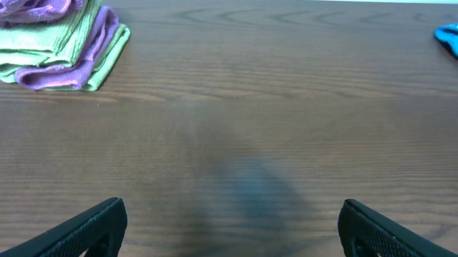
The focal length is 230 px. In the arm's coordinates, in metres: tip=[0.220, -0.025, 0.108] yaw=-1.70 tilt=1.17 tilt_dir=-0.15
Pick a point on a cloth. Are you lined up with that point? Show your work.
Cloth: pixel (39, 46)
Going straight down, the gripper lands: below the image
Gap right in the image ≈ -0.208 m
Gap up in the image ≈ 0.194 m
Image right, in the arm's axes = (cos(yaw), sin(yaw)) = (cos(-1.70), sin(-1.70)) = (-0.129, -0.992)
Image up, in the arm's axes = (-sin(yaw), cos(yaw)) = (0.992, -0.129)
Move = gap right × image right + gap up × image up = -0.208 × (-0.129, -0.992) + 0.194 × (0.992, -0.129) = (0.219, 0.181) m
New position = tip + move = (0.220, -0.025) + (0.219, 0.181) = (0.439, 0.156) m
Length of the move = √(0.219² + 0.181²) = 0.284 m
Lined up (within 0.02 m)? 0.284 ≥ 0.02, so no
